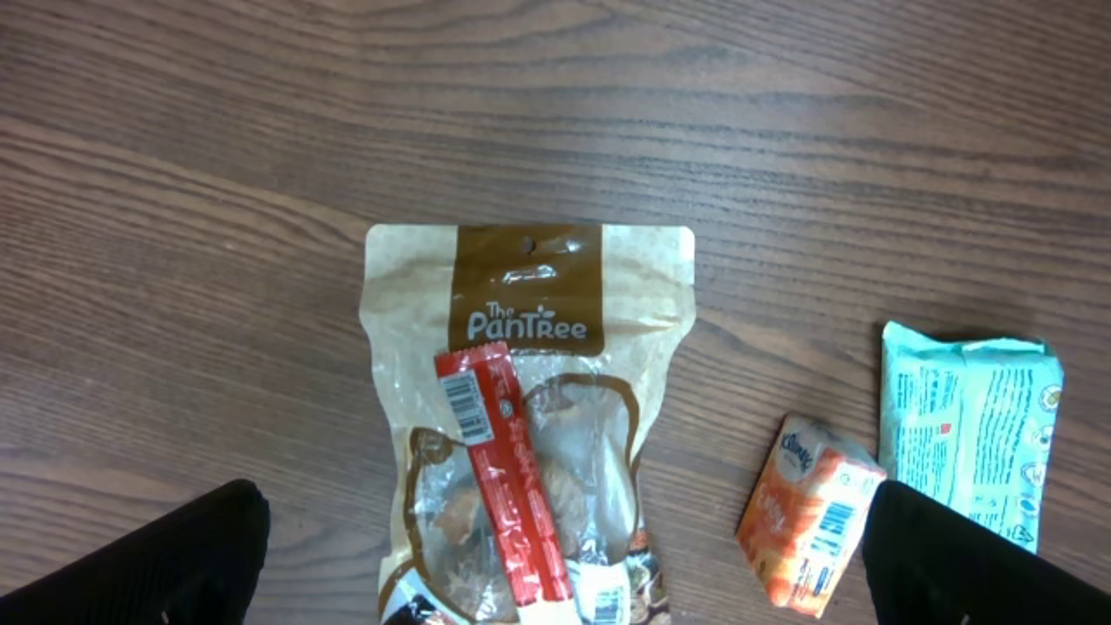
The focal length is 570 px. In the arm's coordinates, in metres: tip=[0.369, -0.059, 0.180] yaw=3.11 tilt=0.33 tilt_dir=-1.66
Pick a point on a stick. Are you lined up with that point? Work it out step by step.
Stick: at (504, 469)
Where the gripper would land: (548, 342)
Error right in the picture ~ -0.019 m
Error up in the picture ~ -0.057 m
Picture right, in the arm's axes = (cos(yaw), sin(yaw)) = (cos(3.11), sin(3.11)) = (-1.000, 0.032)
Picture up, in the arm's axes = (-sin(yaw), cos(yaw)) = (-0.032, -1.000)
Move = error right * picture right + error up * picture up = -0.019 * (-1.000, 0.032) + (-0.057) * (-0.032, -1.000) = (0.021, 0.056) m
New position = tip + move = (0.369, -0.059) + (0.021, 0.056) = (0.390, -0.003) m
Length of the move = sqrt(0.021**2 + 0.056**2) = 0.060 m
Lined up (within 0.02 m)? 0.060 >= 0.02, so no
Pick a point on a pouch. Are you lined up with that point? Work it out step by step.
Pouch: at (530, 296)
Where the gripper would land: (548, 342)
Error right in the picture ~ -0.009 m
Error up in the picture ~ 0.020 m
Picture right, in the arm's axes = (cos(yaw), sin(yaw)) = (cos(3.11), sin(3.11)) = (-1.000, 0.032)
Picture up, in the arm's axes = (-sin(yaw), cos(yaw)) = (-0.032, -1.000)
Move = error right * picture right + error up * picture up = -0.009 * (-1.000, 0.032) + 0.020 * (-0.032, -1.000) = (0.008, -0.020) m
New position = tip + move = (0.369, -0.059) + (0.008, -0.020) = (0.377, -0.079) m
Length of the move = sqrt(0.008**2 + (-0.020)**2) = 0.022 m
Lined up (within 0.02 m)? 0.022 >= 0.02, so no
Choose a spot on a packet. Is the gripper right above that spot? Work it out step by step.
Packet: at (964, 434)
Where the gripper would land: (548, 342)
Error right in the picture ~ 0.196 m
Error up in the picture ~ -0.043 m
Picture right, in the arm's axes = (cos(yaw), sin(yaw)) = (cos(3.11), sin(3.11)) = (-1.000, 0.032)
Picture up, in the arm's axes = (-sin(yaw), cos(yaw)) = (-0.032, -1.000)
Move = error right * picture right + error up * picture up = 0.196 * (-1.000, 0.032) + (-0.043) * (-0.032, -1.000) = (-0.195, 0.049) m
New position = tip + move = (0.369, -0.059) + (-0.195, 0.049) = (0.174, -0.010) m
Length of the move = sqrt((-0.195)**2 + 0.049**2) = 0.201 m
Lined up (within 0.02 m)? 0.201 >= 0.02, so no
